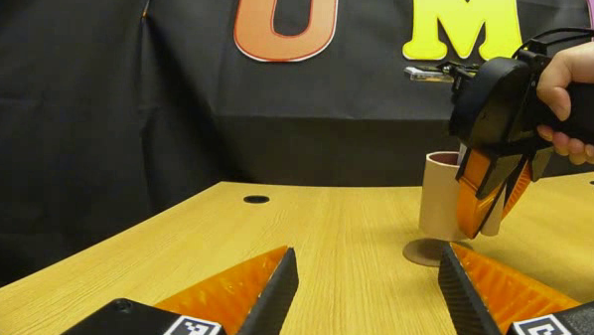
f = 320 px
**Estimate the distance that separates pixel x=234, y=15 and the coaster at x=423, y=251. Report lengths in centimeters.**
Roughly 70.8 cm.

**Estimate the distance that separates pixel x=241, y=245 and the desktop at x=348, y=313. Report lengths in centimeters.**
Roughly 19.4 cm.

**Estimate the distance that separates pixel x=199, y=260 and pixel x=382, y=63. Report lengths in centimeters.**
Roughly 59.9 cm.

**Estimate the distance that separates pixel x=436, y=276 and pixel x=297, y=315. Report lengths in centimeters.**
Roughly 14.8 cm.

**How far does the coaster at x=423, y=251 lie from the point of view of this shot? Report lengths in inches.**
The coaster at x=423, y=251 sits about 13.7 in away.

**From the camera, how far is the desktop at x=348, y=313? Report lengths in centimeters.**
24.2 cm from the camera.

